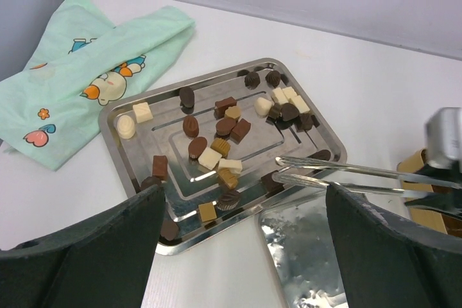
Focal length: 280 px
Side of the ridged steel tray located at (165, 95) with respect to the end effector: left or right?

Left

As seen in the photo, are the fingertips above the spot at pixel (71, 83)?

No

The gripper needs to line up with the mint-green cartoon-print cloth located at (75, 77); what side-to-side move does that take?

10.1 inches left

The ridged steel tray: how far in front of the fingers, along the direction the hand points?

About 11.5 inches

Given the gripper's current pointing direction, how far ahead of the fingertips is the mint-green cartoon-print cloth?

About 10.8 inches

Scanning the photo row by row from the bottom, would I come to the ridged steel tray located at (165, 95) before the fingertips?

No

